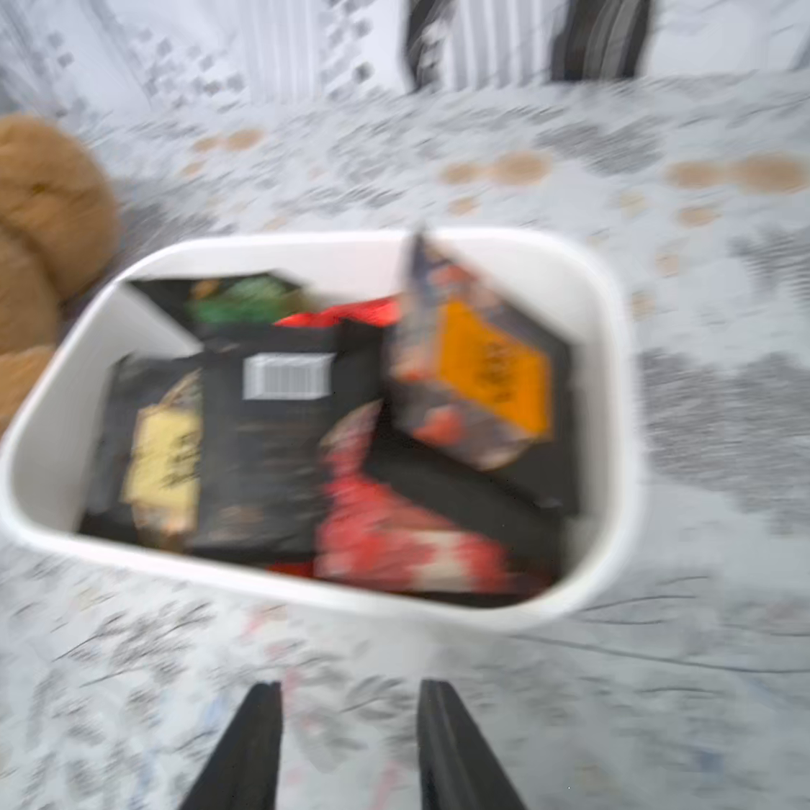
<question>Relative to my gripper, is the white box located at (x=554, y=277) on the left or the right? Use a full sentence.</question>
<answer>The white box located at (x=554, y=277) is positioned to the gripper's right.</answer>
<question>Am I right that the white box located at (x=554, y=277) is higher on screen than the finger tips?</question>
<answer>Yes.</answer>
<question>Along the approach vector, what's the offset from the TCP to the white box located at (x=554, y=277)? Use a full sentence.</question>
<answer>The fingertips would draw level with the white box located at (x=554, y=277) after a forward move of 15.2 cm.</answer>
